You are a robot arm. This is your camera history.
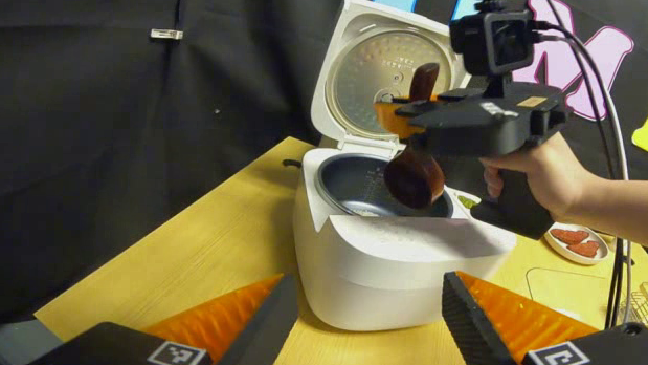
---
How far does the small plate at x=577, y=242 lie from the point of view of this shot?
658 mm
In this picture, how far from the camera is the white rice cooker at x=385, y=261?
298 mm
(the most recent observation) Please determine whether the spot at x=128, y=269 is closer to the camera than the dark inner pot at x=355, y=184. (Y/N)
Y
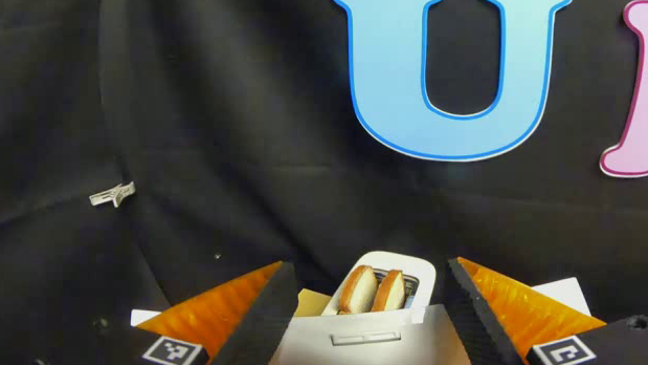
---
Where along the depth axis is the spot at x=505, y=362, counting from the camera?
75 mm
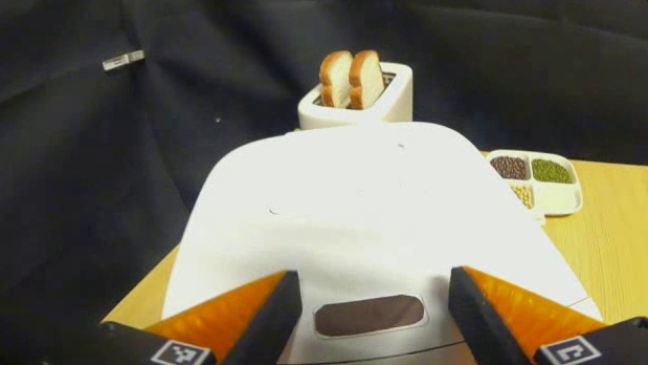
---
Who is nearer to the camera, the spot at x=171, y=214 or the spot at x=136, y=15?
the spot at x=136, y=15
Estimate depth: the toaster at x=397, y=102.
455 mm
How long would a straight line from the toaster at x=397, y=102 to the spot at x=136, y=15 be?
652 mm
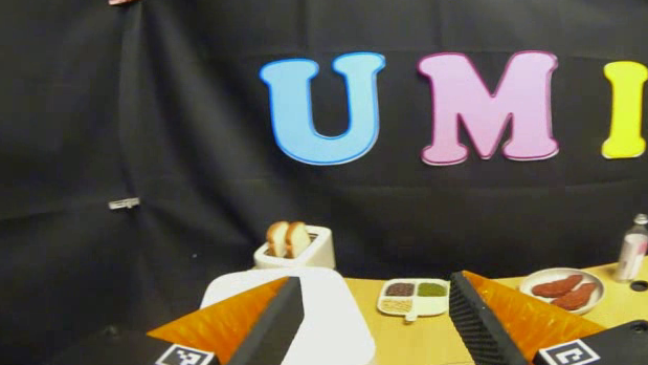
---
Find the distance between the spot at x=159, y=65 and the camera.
886 mm
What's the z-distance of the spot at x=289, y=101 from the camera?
843 mm
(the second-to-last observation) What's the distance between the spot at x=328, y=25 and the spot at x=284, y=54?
113 mm
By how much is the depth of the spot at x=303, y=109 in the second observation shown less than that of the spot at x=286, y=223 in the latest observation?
314 mm
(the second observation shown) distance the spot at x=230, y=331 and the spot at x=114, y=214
691 mm
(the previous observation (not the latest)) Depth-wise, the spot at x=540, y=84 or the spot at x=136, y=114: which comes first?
the spot at x=540, y=84
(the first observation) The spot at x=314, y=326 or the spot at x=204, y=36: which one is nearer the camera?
the spot at x=314, y=326
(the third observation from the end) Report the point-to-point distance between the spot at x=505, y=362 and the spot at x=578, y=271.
542 mm
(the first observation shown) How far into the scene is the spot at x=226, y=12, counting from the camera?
771 mm
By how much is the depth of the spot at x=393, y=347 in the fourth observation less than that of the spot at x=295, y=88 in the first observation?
296 mm
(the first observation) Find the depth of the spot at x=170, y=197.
1038 mm
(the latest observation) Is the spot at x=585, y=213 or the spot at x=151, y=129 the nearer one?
the spot at x=585, y=213
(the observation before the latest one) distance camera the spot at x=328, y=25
551 mm
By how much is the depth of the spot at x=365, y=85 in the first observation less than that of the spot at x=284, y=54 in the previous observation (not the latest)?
132 mm
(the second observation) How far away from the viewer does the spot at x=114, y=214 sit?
642 mm
